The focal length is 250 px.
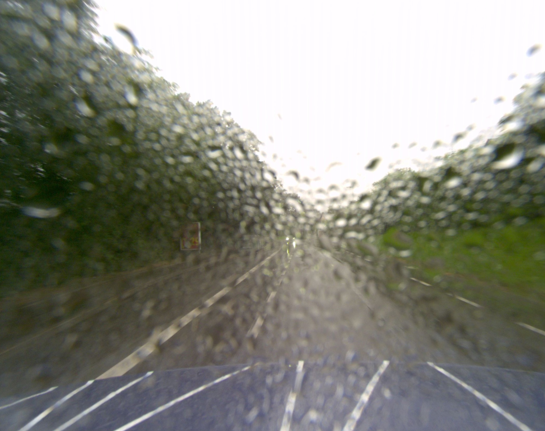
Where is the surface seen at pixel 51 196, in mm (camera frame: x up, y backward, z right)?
(501, -8353, -6392)

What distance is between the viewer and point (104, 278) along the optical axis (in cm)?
1011

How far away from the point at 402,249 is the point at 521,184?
596 centimetres

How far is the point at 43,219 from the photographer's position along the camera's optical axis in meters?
8.29

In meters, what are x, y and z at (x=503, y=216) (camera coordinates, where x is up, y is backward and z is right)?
(-0.03, -8.27, 8.50)

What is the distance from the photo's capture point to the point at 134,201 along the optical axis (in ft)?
41.1

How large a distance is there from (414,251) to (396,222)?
23.0ft

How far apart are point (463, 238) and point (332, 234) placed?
43384 mm

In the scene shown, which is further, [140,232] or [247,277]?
[140,232]

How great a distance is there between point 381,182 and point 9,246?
67.4ft

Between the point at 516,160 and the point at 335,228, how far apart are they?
4146 cm

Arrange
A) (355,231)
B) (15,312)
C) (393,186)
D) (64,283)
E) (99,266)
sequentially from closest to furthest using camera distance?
(15,312)
(64,283)
(99,266)
(393,186)
(355,231)

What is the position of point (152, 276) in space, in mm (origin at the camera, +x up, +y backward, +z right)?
(-2502, -10564, -4662)

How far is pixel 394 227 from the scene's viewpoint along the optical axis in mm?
18869

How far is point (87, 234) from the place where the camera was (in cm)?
1012

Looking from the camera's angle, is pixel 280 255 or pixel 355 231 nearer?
pixel 280 255

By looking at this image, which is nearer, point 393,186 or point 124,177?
point 124,177

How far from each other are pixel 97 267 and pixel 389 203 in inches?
662

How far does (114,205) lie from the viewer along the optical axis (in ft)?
39.0

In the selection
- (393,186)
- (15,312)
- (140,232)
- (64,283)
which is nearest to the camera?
(15,312)

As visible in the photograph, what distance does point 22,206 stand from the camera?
7.22 meters

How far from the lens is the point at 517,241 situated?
22.3 ft

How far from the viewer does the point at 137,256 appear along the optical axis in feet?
39.8
